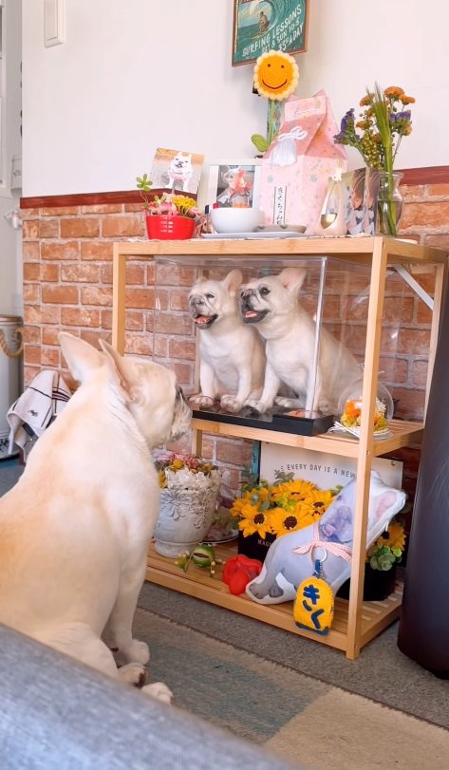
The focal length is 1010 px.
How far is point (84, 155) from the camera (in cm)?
271.2
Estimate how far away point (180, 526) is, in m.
2.130
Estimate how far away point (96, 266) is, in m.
2.740
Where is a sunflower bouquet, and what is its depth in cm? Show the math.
Position in the image: (279, 505)
Endpoints: (231, 513), (337, 493)
Apparent span = sqrt((337 - 231)^2 + (513 - 493)^2) = 108 px
Physical span ≈ 22.4 cm
Depth = focal length * physical span / apparent span = 1010 * 22.4 / 108 = 209.5 cm
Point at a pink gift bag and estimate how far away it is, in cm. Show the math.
Position in the image: (300, 163)
Endpoints: (285, 224), (321, 91)
Apparent span = sqrt((321 - 285)^2 + (224 - 91)^2) = 138 px
Physical span ≈ 27.1 cm
Depth = focal length * physical span / apparent span = 1010 * 27.1 / 138 = 198.3 cm
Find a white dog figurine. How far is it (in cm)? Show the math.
Position in the image: (324, 543)
Endpoints: (252, 598), (402, 490)
Apparent span = sqrt((402 - 252)^2 + (598 - 490)^2) = 185 px
Physical span ≈ 35.2 cm
Depth = focal length * physical span / apparent span = 1010 * 35.2 / 185 = 192.2 cm
